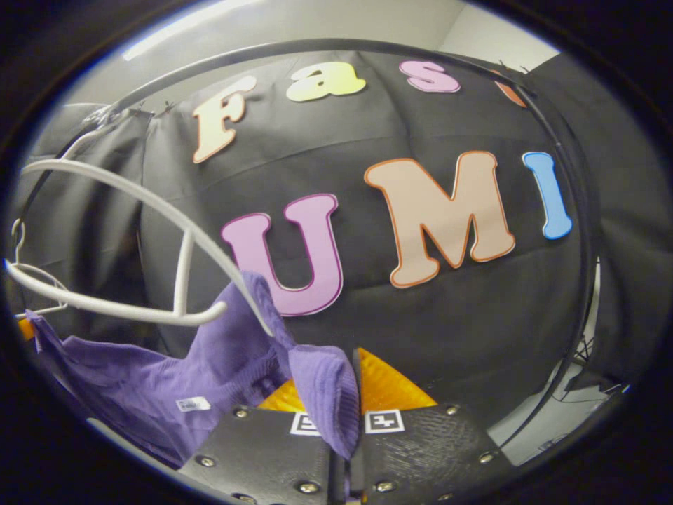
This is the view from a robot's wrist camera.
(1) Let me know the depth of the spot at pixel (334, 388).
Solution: Approximately 77 millimetres.
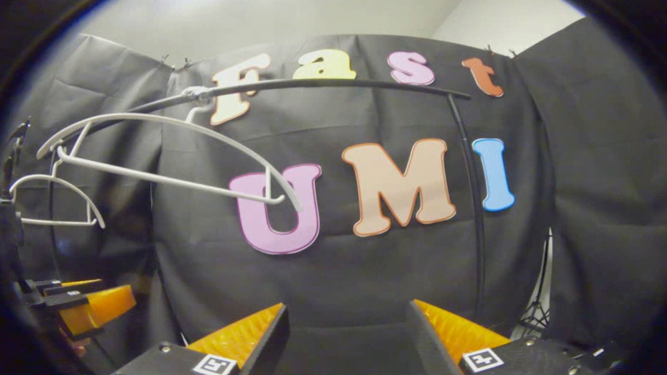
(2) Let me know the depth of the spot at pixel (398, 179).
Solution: Approximately 677 millimetres.
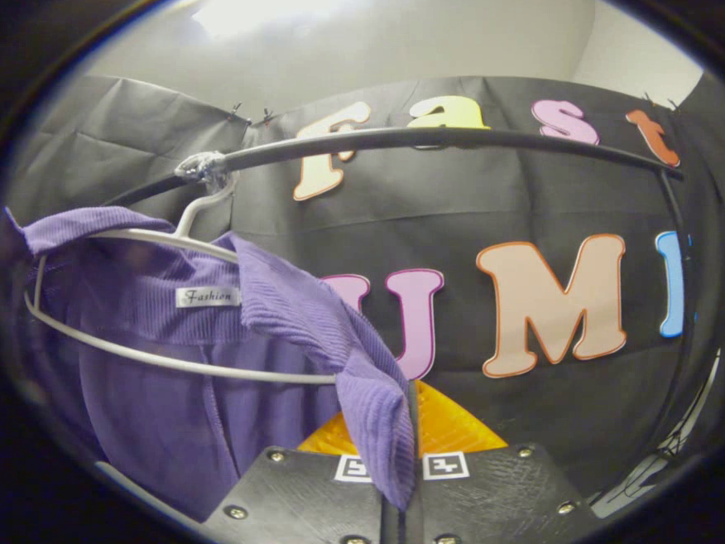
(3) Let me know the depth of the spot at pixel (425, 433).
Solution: Approximately 84 millimetres.
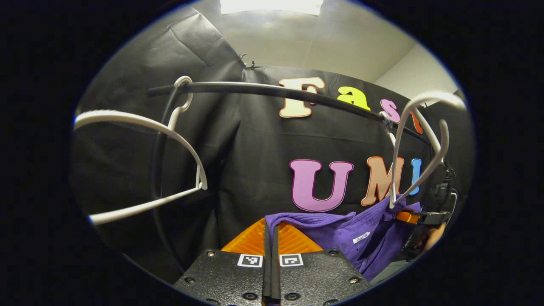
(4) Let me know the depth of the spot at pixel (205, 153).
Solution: Approximately 443 millimetres.
